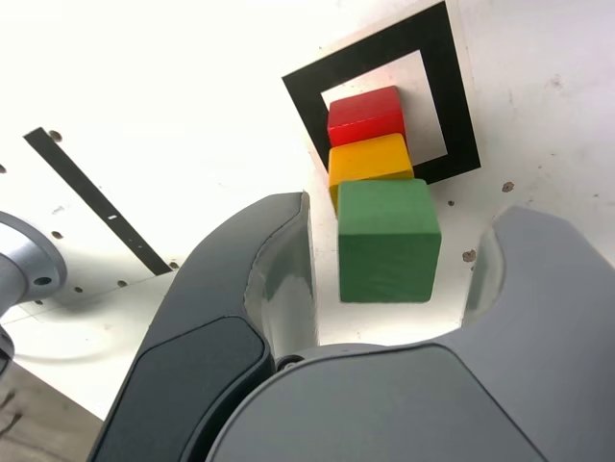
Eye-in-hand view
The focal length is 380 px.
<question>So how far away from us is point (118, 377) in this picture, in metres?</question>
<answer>About 0.471 metres.</answer>
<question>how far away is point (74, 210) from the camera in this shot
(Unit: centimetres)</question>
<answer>Estimated at 30.6 centimetres.</answer>
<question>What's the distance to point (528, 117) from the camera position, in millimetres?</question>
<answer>Roughly 229 millimetres.</answer>
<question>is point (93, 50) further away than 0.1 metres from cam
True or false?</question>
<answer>true</answer>
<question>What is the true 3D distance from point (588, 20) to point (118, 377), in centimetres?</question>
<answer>It's about 55.8 centimetres.</answer>
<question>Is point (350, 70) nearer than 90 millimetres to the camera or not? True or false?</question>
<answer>false</answer>
